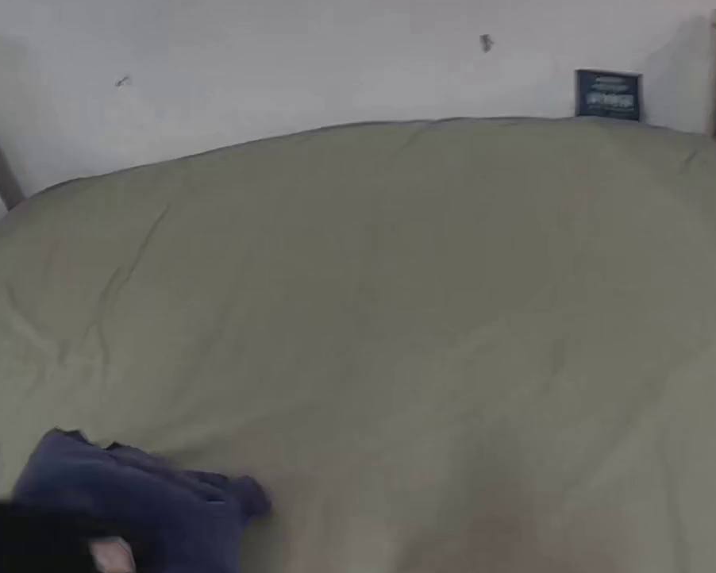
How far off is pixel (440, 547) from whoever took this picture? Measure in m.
about 0.24 m
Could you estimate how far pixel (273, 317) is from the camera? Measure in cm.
about 45 cm
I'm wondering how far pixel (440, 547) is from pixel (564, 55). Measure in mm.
about 1139 mm
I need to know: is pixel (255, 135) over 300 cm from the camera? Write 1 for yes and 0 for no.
0
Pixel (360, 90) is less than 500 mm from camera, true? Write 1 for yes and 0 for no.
0
